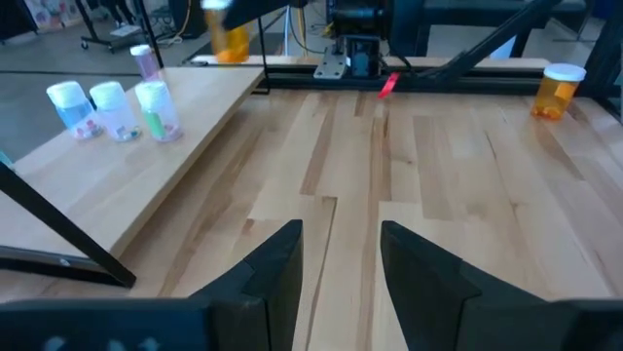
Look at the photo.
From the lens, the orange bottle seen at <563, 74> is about 40.9 centimeters away.
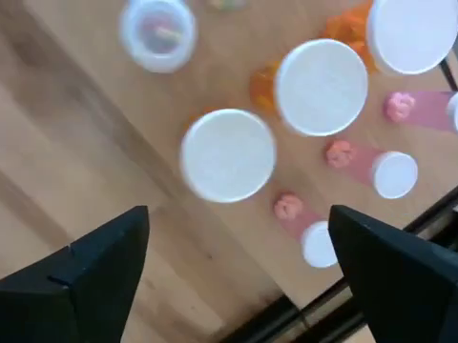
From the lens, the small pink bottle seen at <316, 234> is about 18.1 centimeters away.
